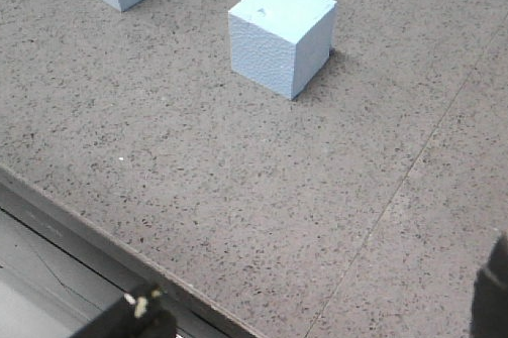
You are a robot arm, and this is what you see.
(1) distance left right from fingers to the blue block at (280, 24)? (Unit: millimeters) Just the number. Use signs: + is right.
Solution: -27
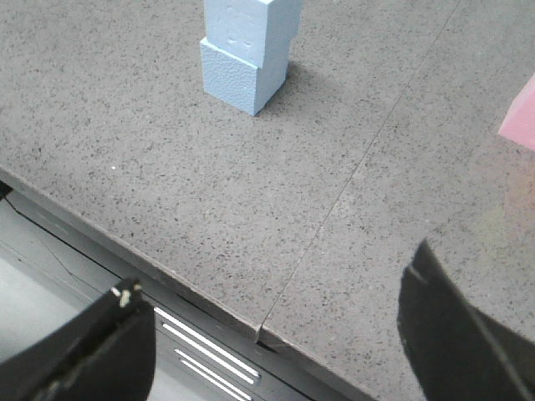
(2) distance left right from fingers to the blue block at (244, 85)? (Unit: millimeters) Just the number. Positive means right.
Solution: -24
